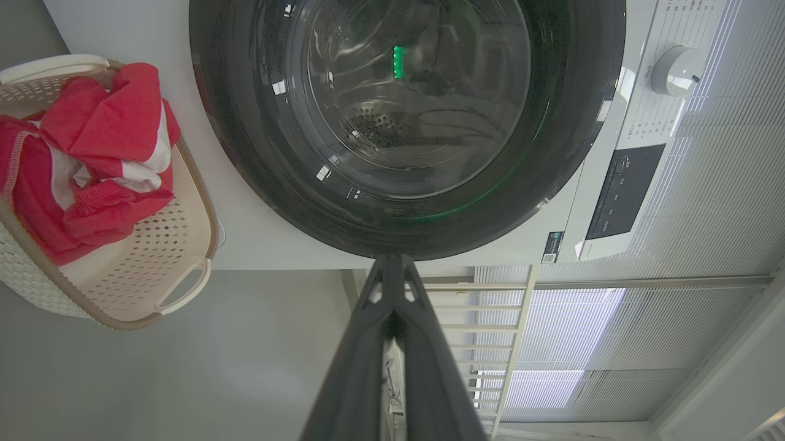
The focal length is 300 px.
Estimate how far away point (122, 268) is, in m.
0.452
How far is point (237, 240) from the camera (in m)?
0.549
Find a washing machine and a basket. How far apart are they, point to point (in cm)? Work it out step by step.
Washing machine: pixel (445, 129), depth ~ 43.1 cm
Basket: pixel (110, 288), depth ~ 41.5 cm
Difference across the image ~ 53.4 cm
Depth difference = 43.1 - 41.5 = 1.6 cm
Straight-line distance = sqrt(difference across the image**2 + depth difference**2) = sqrt(53.4**2 + 1.6**2) = 53.4 cm
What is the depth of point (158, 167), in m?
0.379
